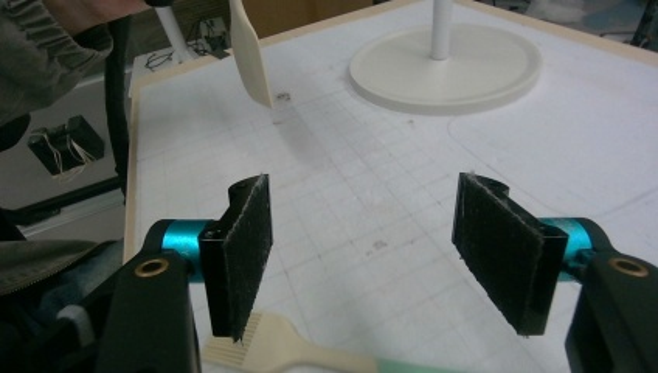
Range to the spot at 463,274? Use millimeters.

I'd estimate 199 millimeters.

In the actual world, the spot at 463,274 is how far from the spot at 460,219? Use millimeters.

They're about 108 millimeters apart.

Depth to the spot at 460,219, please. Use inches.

I'd estimate 4.2 inches.

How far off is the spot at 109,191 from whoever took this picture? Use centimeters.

Roughly 136.8 centimeters from the viewpoint.

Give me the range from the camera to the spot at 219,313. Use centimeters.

Close to 7.1 centimeters.

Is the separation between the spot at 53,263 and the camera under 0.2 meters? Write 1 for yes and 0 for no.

0

